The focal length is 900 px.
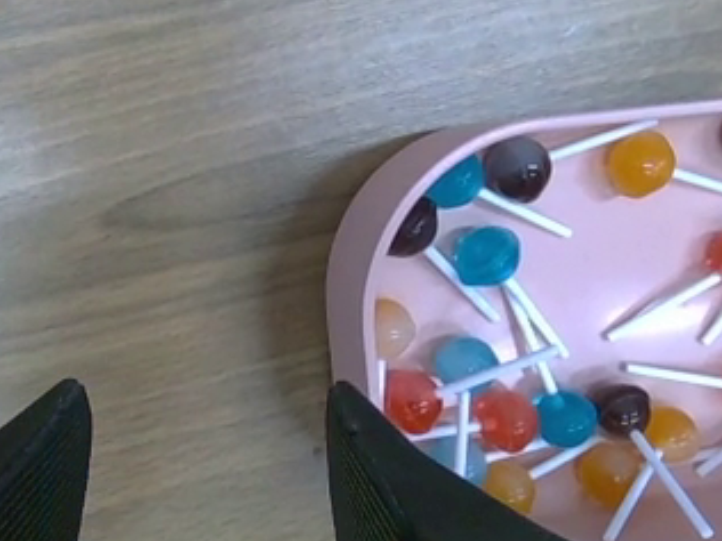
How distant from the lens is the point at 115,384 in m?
0.204

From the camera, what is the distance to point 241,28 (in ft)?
0.659

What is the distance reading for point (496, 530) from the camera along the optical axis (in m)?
0.086

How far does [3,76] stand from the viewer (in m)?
0.187

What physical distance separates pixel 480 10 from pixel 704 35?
59mm

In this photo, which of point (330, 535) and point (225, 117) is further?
point (330, 535)

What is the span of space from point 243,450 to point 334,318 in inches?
1.66

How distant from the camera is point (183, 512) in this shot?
0.213m

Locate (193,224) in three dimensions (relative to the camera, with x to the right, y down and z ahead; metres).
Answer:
(-0.039, -0.011, 0.204)

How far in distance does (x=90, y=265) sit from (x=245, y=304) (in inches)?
1.47

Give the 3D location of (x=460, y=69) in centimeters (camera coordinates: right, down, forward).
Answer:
(2.3, -4.7, 21.7)

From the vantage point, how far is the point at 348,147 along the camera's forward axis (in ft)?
0.695

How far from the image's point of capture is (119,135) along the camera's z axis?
19.6 cm

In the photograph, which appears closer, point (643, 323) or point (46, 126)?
point (46, 126)

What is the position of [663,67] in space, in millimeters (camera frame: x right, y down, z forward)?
(73, -50, 231)

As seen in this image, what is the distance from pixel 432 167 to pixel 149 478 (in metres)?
0.100

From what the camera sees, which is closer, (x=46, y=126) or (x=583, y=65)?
(x=46, y=126)

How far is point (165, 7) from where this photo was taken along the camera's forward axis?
0.195 metres

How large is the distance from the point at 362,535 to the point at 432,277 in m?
0.114

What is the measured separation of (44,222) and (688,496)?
0.570ft

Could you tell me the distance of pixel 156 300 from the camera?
0.204m
